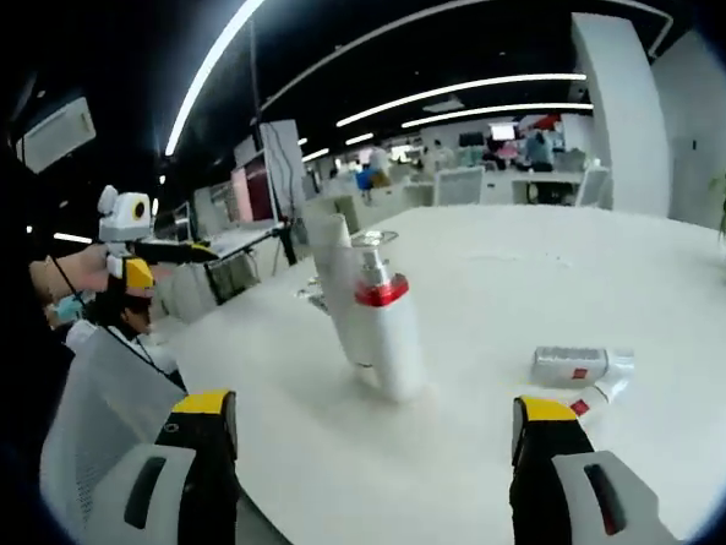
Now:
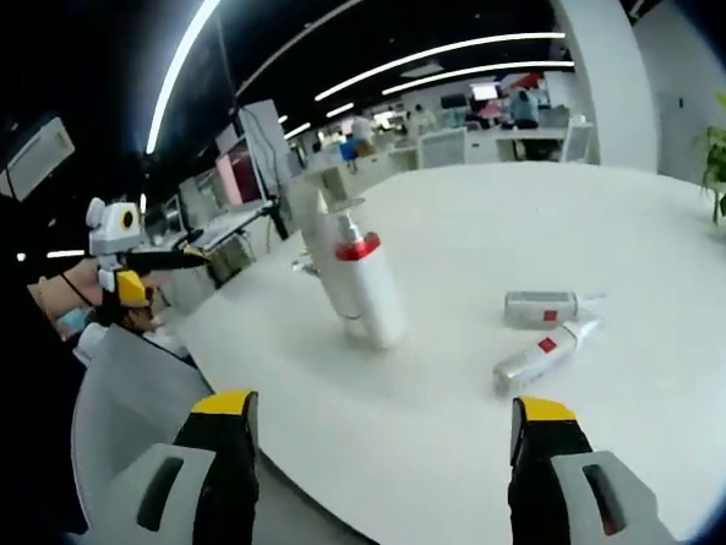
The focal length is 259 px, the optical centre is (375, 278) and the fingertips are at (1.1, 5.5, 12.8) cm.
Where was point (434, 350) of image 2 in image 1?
[454, 409]
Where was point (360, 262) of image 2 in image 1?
[384, 309]
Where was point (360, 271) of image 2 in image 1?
[382, 318]
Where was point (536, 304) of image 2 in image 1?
[568, 361]
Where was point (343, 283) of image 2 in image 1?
[359, 326]
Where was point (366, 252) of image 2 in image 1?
[392, 298]
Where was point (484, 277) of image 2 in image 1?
[508, 328]
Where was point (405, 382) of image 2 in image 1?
[421, 443]
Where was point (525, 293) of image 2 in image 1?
[557, 349]
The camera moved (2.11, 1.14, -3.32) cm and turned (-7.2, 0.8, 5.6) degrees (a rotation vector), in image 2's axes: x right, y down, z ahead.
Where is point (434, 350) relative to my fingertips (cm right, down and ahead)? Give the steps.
In image 1: (454, 409)
Lens distortion: too large to triangulate
Depth by eye ≈ 26.9 cm
Right of the camera ≈ 6.4 cm
Down from the camera ≈ 7.8 cm
Offset = (right, down, depth) − fingertips = (6.4, 7.8, 26.9) − (1.1, 5.5, 12.8) = (5.3, 2.3, 14.1) cm
Between the fingers? no
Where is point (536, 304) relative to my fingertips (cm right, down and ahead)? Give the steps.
In image 1: (568, 361)
Lens distortion: too large to triangulate
Depth by eye ≈ 24.1 cm
Right of the camera ≈ 17.5 cm
Down from the camera ≈ 2.8 cm
Offset = (right, down, depth) − fingertips = (17.5, 2.8, 24.1) − (1.1, 5.5, 12.8) = (16.4, -2.7, 11.3) cm
Between the fingers? no
